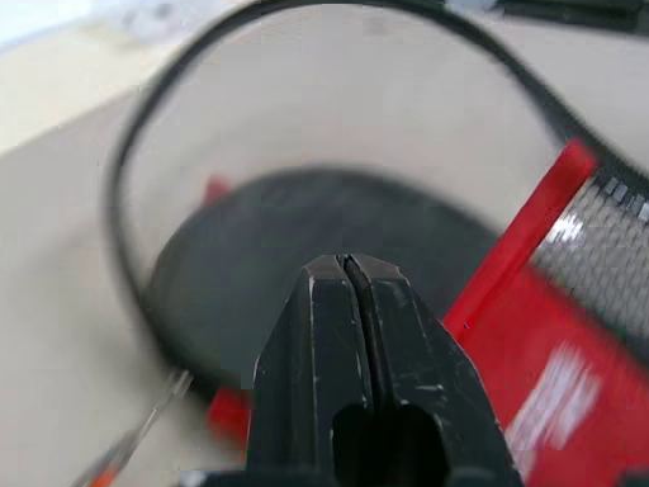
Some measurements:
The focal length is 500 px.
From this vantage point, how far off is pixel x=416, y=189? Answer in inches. 12.0 in, roughly.
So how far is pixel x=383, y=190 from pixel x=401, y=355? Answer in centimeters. Straight line: 24.1 cm.
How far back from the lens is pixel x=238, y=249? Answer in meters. The camera is 0.262 m from pixel x=238, y=249.
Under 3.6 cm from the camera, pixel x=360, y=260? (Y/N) N
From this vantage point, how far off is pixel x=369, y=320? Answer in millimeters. Depth: 72 mm.
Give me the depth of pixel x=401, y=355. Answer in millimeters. It's roughly 66 mm from the lens.
